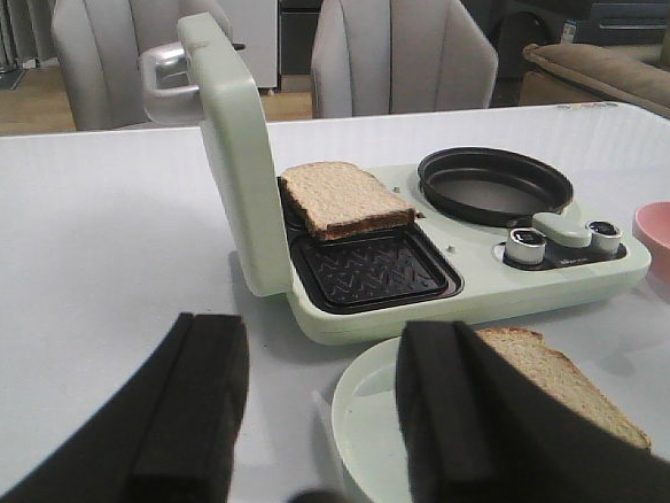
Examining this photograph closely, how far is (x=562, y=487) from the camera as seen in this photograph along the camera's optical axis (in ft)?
0.225

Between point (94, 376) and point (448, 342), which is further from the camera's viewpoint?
point (94, 376)

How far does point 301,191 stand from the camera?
22.84 inches

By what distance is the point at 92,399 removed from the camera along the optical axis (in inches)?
17.08

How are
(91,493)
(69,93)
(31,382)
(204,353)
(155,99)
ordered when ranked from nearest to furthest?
(91,493)
(204,353)
(155,99)
(31,382)
(69,93)

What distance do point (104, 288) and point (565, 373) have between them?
414 millimetres

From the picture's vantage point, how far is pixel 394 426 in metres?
0.424

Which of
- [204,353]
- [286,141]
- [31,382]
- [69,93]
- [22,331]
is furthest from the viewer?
[69,93]

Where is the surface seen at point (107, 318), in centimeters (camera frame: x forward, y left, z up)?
(51.0, 20.5, -6.0)

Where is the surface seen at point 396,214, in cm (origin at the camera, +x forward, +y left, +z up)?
(55.2, -6.0, 3.7)

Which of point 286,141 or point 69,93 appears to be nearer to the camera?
point 286,141

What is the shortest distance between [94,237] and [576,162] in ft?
2.282

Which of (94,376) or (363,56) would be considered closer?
(94,376)

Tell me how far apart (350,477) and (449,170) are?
40.3 centimetres

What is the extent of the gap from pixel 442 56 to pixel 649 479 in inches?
58.58

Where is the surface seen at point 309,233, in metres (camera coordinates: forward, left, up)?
(0.542, 0.025, 0.017)

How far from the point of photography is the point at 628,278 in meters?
0.526

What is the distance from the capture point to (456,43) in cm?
141.4

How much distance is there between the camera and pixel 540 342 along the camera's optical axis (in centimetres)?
45.9

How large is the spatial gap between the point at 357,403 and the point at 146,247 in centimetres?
30.4

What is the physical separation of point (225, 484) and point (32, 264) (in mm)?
562

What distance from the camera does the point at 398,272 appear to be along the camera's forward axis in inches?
19.81

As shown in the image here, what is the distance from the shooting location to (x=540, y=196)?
2.083 ft
